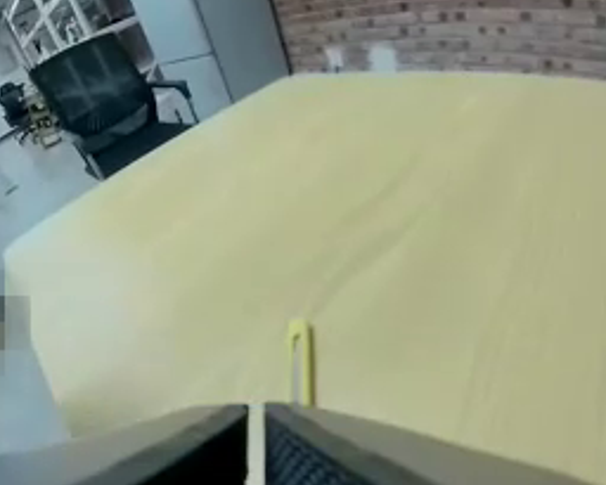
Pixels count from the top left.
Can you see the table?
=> Yep
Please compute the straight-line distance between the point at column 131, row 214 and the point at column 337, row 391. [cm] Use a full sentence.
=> The distance separating the point at column 131, row 214 and the point at column 337, row 391 is roughly 29.7 centimetres.
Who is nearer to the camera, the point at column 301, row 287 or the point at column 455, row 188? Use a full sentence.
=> Of the point at column 301, row 287 and the point at column 455, row 188, nearest the camera position is the point at column 301, row 287.
